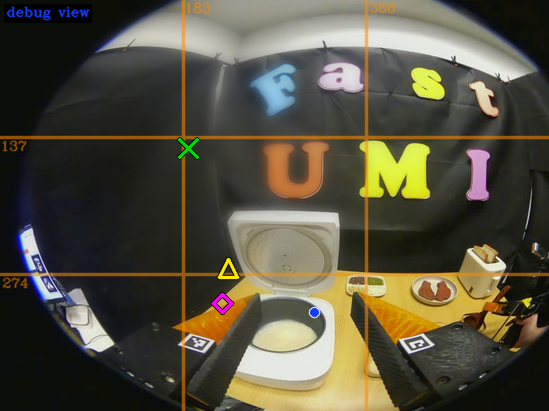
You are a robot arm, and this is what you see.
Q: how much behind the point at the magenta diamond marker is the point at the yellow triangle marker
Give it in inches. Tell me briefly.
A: About 19.6 inches further away.
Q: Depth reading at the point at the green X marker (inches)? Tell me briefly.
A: 34.4 inches from the camera.
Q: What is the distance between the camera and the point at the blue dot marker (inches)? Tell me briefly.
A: 15.1 inches, roughly.
